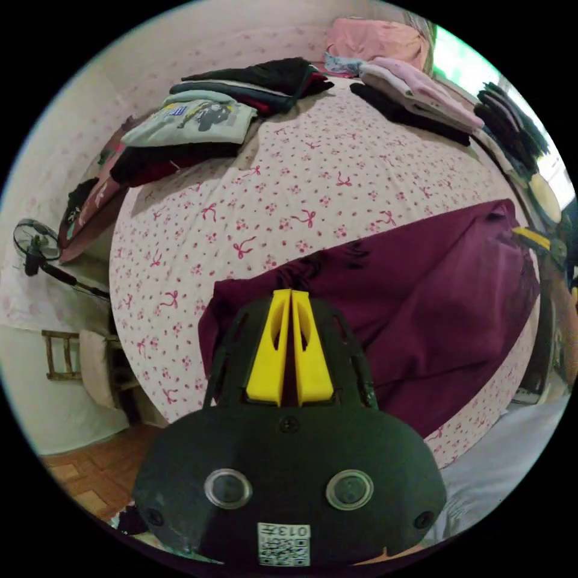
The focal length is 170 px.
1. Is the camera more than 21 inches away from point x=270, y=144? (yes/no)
No.
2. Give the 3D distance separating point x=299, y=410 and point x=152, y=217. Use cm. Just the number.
41.5
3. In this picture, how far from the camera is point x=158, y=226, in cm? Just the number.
25.6
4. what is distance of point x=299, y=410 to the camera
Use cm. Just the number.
4.9
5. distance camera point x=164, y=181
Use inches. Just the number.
11.1
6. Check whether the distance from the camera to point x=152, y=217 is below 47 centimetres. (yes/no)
Yes.
